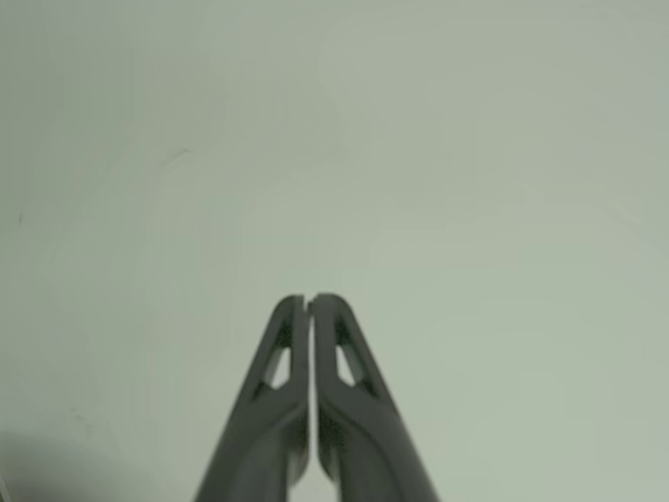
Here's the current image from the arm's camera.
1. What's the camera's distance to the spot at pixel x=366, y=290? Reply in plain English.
In this image, the depth of the spot at pixel x=366, y=290 is roughly 64.9 cm.
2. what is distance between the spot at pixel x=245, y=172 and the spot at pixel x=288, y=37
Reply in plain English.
The 3D distance between the spot at pixel x=245, y=172 and the spot at pixel x=288, y=37 comes to 13.6 cm.
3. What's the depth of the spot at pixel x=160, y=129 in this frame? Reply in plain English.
The distance from the camera to the spot at pixel x=160, y=129 is 55.4 cm.
